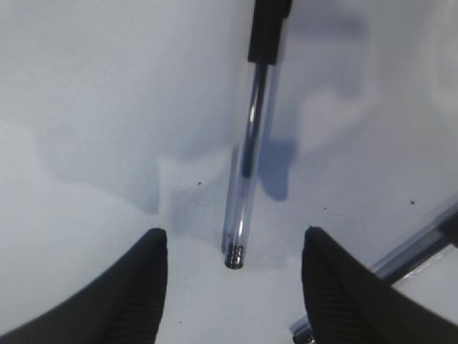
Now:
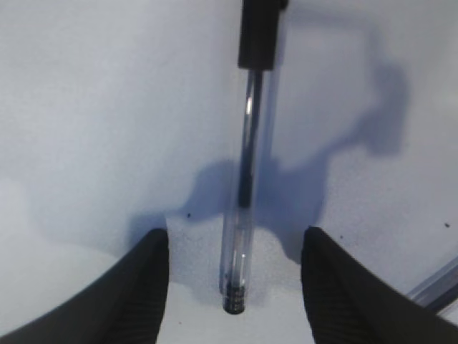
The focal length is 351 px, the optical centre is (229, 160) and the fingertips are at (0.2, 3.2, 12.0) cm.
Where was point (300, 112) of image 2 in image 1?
[296, 102]
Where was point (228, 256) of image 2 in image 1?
[231, 217]
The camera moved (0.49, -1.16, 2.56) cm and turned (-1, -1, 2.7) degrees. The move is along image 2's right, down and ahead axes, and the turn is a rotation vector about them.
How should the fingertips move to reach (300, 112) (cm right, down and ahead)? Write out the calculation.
In image 1: (296, 102)
Lens distortion: small
With the camera's turn undone = (296, 102) rotated by (1, 1, -2.7) degrees = (300, 92)
Parallax in y = 92 − 112 = -20 px
Pixels from centre = 92 − 160 = -68 px
Depth = (focal length × move down − pixels from centre × move ahead) ÷ parallax = (351 × (-1.16) − (-68) × 2.56) ÷ (-20) = (-407.16 − (-174.08)) ÷ (-20) = -233.08 ÷ (-20) = 11.7 cm
Right of the camera = (x − centre x) × depth ÷ focal length = (300 − 229) × 11.7 ÷ 351 = 2.4 cm
Down from the camera = (y − centre y) × depth ÷ focal length = (112 − 160) × 11.7 ÷ 351 = -1.6 cm
Offset = (right, down, depth) − fingertips = (2.4, -1.6, 11.7) − (0.2, 3.2, 12.0) = (2.2, -4.8, -0.3) cm
Between the fingers? no
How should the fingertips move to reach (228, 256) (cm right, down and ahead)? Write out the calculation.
In image 1: (231, 217)
Lens distortion: small
With the camera's turn undone = (231, 217) rotated by (1, 1, -2.7) degrees = (240, 210)
Parallax in y = 210 − 256 = -46 px
Pixels from centre = 210 − 160 = 50 px
Depth = (focal length × move down − pixels from centre × move ahead) ÷ parallax = (351 × (-1.16) − 50 × 2.56) ÷ (-46) = (-407.16 − 128) ÷ (-46) = -535.16 ÷ (-46) = 11.6 cm
Right of the camera = (x − centre x) × depth ÷ focal length = (228 − 229) × 11.6 ÷ 351 = 0.0 cm
Down from the camera = (y − centre y) × depth ÷ focal length = (256 − 160) × 11.6 ÷ 351 = 3.2 cm
Offset = (right, down, depth) − fingertips = (0.0, 3.2, 11.6) − (0.2, 3.2, 12.0) = (-0.2, 0.0, -0.4) cm
Between the fingers? yes
